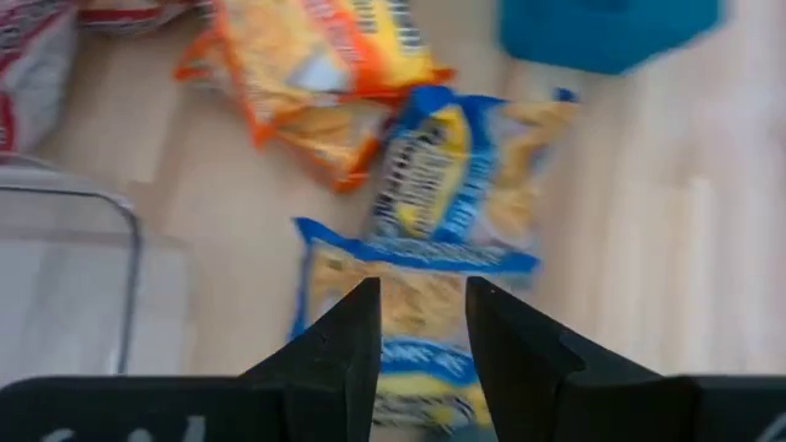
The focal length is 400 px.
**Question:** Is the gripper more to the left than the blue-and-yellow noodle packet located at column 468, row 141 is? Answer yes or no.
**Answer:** yes

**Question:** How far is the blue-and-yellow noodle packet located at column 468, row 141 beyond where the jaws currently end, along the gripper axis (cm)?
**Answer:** 13.8

